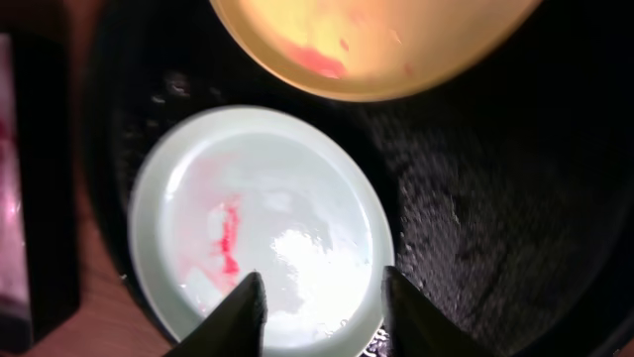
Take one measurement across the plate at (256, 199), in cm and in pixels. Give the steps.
True size: about 18.8 cm
Opposite edges: (130, 208), (392, 254)
Apparent size = sqrt((392 - 130)^2 + (254 - 208)^2) = 266 px
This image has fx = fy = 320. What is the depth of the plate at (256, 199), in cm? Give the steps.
Distance from the camera = focal length * true size / apparent size = 320 * 18.8 / 266 = 22.6 cm
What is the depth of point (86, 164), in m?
0.254
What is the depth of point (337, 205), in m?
0.203
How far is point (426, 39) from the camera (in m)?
0.169
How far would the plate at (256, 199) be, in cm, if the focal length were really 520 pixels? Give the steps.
Distance from the camera = focal length * true size / apparent size = 520 * 18.8 / 266 = 36.8 cm
